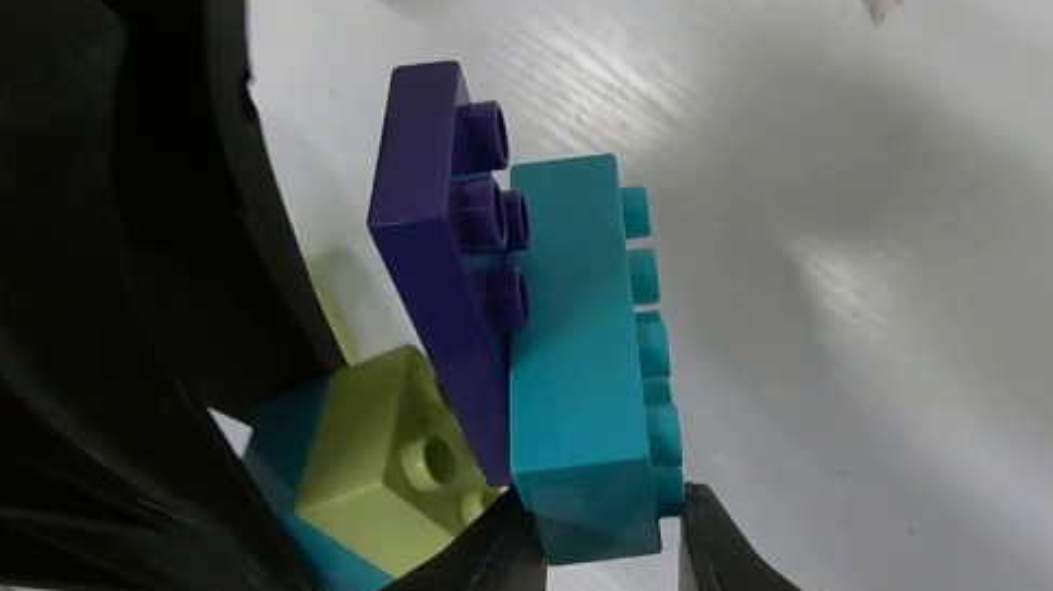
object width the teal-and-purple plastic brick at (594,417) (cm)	2.4
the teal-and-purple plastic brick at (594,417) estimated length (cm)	6.9
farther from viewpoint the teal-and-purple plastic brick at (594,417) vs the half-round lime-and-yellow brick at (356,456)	half-round lime-and-yellow brick
